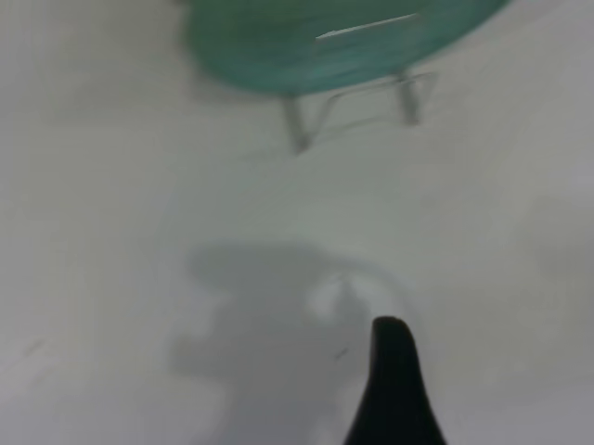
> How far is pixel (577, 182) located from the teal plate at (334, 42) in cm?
20.6
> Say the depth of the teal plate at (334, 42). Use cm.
39.4
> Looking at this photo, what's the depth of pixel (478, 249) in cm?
41.8
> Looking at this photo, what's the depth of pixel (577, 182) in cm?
42.4
